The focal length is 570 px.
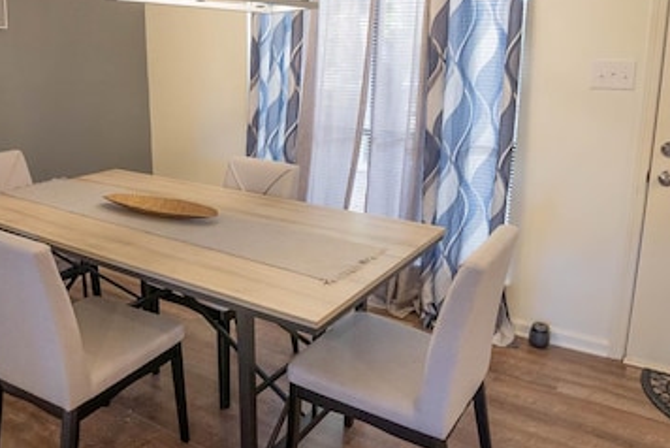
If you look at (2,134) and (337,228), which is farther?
(2,134)

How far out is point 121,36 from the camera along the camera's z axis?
11.9 feet

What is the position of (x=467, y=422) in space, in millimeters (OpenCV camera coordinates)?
(518, 782, 2435)

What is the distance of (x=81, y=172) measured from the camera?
3601mm

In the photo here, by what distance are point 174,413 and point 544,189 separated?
197 cm

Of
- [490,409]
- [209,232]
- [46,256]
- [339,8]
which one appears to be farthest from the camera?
[339,8]

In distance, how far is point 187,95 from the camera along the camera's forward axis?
377 centimetres

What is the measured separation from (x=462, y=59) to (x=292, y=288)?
1669mm

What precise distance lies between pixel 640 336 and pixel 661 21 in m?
1.40

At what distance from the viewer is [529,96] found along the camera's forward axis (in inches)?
109

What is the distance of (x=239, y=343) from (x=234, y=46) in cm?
235

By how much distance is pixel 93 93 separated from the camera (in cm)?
354

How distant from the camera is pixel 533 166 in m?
2.83

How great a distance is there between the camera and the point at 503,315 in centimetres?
299

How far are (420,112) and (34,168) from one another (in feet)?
7.60

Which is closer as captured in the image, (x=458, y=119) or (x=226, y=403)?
(x=226, y=403)

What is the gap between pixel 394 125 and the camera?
10.0 feet

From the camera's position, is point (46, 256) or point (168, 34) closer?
point (46, 256)

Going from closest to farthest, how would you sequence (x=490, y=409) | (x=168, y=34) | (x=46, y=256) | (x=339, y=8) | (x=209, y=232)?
(x=46, y=256)
(x=209, y=232)
(x=490, y=409)
(x=339, y=8)
(x=168, y=34)

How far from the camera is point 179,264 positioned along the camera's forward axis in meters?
1.79

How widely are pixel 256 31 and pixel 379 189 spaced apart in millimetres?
1224

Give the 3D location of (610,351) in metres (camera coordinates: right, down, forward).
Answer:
(1.28, 0.58, 2.88)

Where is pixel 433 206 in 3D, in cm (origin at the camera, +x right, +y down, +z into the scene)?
(50, -10, 300)
